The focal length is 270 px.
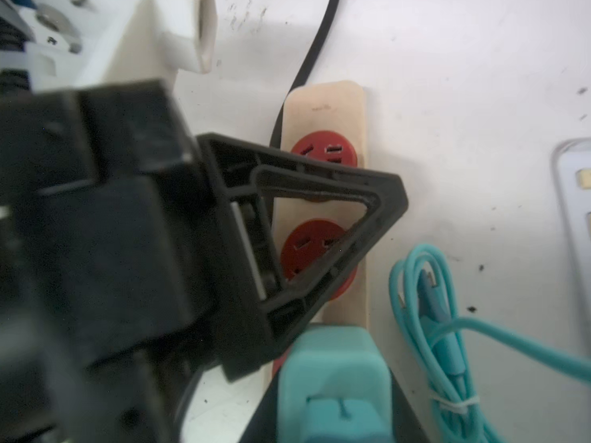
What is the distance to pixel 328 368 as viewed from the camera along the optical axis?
0.225 feet

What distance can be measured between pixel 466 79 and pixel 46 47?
206 millimetres

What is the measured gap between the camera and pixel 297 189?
10.7cm

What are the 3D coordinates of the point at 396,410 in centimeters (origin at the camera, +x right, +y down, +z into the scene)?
(2.8, 4.8, 7.0)

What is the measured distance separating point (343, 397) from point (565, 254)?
0.450 ft

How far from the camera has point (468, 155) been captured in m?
0.149

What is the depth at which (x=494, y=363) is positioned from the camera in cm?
11.7

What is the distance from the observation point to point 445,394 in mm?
110

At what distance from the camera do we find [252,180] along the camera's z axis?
0.303 feet

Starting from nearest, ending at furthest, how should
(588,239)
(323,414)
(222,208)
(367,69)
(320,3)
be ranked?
(323,414)
(222,208)
(588,239)
(367,69)
(320,3)

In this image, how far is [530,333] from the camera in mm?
116

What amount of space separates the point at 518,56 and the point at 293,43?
0.158 meters

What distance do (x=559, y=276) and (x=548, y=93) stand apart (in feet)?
0.335

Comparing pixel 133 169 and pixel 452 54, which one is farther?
pixel 452 54

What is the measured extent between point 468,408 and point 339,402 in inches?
3.32

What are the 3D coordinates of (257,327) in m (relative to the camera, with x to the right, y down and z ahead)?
(-0.010, 0.028, 0.078)

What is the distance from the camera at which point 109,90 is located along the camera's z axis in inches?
2.58

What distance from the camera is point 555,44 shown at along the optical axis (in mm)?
151

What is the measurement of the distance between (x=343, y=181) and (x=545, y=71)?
6.10 inches

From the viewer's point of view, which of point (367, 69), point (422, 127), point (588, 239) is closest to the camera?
point (588, 239)

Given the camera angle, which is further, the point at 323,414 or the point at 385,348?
the point at 385,348

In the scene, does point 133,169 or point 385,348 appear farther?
point 385,348

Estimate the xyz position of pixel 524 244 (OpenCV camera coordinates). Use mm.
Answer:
(120, 11, 127)
